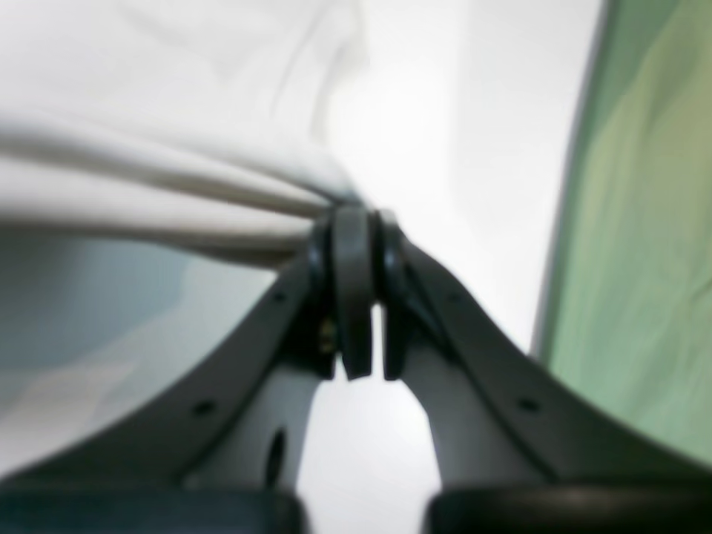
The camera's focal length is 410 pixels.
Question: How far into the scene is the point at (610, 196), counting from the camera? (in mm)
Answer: approx. 278 millimetres

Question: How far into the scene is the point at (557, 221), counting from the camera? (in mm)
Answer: approx. 264 millimetres

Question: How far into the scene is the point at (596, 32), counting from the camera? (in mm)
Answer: approx. 278 millimetres

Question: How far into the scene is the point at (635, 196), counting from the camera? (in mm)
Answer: approx. 286 millimetres

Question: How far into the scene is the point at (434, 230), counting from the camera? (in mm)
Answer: approx. 235 millimetres

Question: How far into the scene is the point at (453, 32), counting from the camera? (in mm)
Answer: approx. 241 millimetres

